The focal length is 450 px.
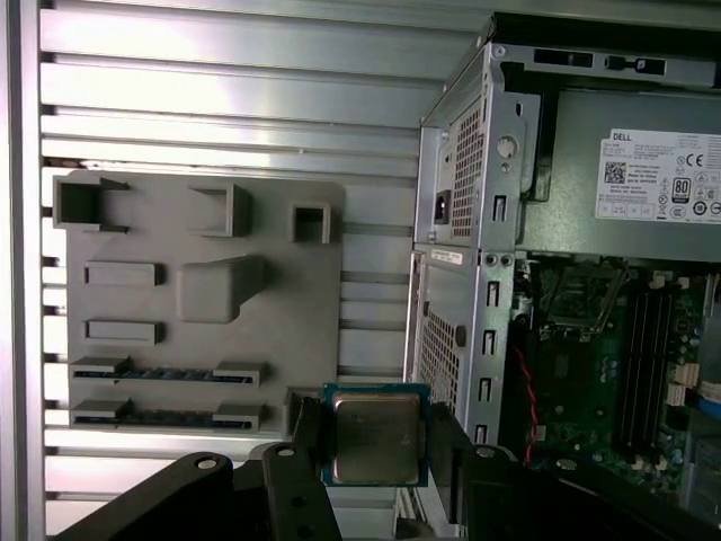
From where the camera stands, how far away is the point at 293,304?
0.36 m

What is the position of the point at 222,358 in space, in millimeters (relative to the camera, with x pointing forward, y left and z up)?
(365, 111, -65)

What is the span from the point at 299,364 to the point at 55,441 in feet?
0.71

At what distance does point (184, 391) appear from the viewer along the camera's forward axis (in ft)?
1.20

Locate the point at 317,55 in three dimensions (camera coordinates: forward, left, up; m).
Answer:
(0.352, 0.033, 0.177)

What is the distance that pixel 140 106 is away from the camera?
35.1 centimetres

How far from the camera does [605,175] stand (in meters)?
0.21

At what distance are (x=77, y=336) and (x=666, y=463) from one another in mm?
493

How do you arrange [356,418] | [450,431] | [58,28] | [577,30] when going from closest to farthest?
[450,431] < [356,418] < [577,30] < [58,28]

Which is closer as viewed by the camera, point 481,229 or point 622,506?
point 622,506

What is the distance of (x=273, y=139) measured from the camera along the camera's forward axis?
35.7cm

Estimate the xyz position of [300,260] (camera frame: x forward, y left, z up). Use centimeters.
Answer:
(36.1, 4.7, 1.5)

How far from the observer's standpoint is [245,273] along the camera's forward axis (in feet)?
0.92

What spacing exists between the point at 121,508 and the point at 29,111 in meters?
0.38

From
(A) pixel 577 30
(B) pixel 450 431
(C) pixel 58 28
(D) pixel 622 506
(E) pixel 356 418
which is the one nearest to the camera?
(D) pixel 622 506

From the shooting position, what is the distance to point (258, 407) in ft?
1.19

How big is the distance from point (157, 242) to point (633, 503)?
34.9 centimetres

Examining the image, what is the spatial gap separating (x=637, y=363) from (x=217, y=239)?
357mm

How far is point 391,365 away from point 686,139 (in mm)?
252

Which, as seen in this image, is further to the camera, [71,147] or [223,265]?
[71,147]

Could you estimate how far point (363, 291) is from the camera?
370mm

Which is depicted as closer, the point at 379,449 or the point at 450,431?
the point at 450,431

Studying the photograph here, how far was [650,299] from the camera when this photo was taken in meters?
0.36
